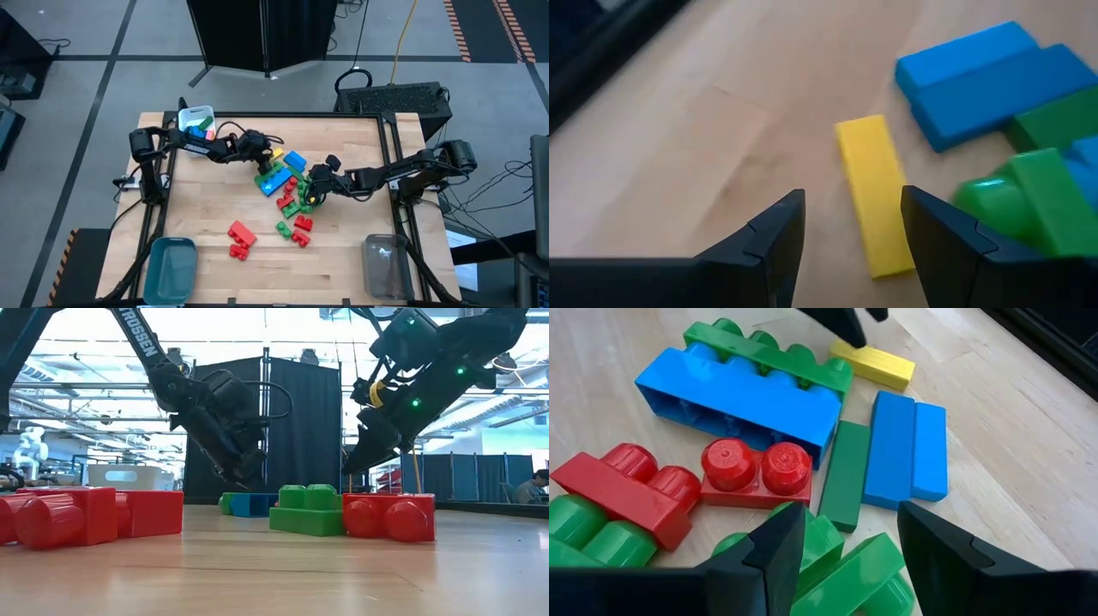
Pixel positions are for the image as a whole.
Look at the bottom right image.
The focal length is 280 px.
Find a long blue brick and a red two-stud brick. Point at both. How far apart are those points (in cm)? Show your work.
Long blue brick: pixel (734, 403), depth: about 17.3 cm
Red two-stud brick: pixel (755, 470), depth: about 16.0 cm
Offset across the image: about 4.5 cm
Depth offset = 17.3 - 16.0 = 1.3 cm
Straight-line distance = sqrt(offset across the image^2 + depth offset^2) = sqrt(4.5^2 + 1.3^2) = 4.7 cm
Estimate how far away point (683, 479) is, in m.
0.15
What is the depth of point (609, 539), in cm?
13.3
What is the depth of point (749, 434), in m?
0.19
